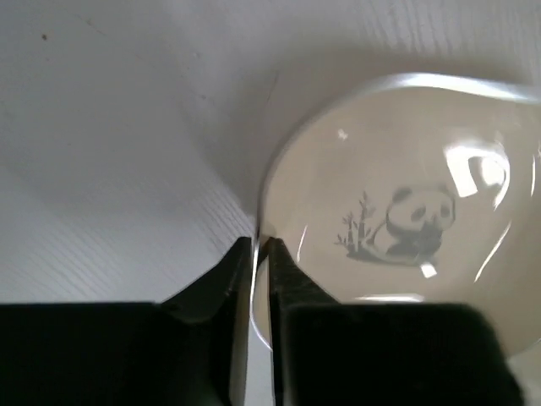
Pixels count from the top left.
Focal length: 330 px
The camera is separated from the spot at pixel [420, 162] by 14.8 cm.
The camera is separated from the spot at pixel [423, 330] by 3.2 cm.
Of the spot at pixel [376, 41] and the spot at pixel [513, 148], the camera is farther from the spot at pixel [513, 148].
Along the camera's viewing axis, the spot at pixel [267, 41] is 12.2 cm out.
The distance between the lens and the spot at pixel [448, 115] is 13.7 cm.
